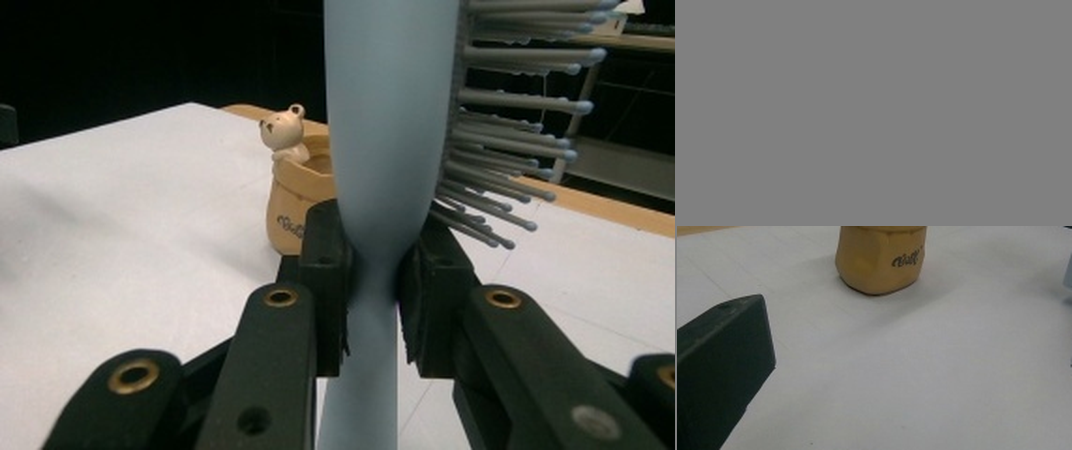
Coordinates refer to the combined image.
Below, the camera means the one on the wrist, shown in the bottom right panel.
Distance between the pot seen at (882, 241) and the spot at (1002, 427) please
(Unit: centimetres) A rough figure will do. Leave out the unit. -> 16
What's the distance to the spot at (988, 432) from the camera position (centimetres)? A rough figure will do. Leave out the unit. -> 17
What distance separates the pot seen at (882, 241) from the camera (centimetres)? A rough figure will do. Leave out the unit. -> 24
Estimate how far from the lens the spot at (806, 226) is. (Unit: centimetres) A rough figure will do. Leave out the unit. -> 39
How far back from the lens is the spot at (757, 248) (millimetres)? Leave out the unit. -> 332
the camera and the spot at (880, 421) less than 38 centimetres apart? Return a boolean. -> true
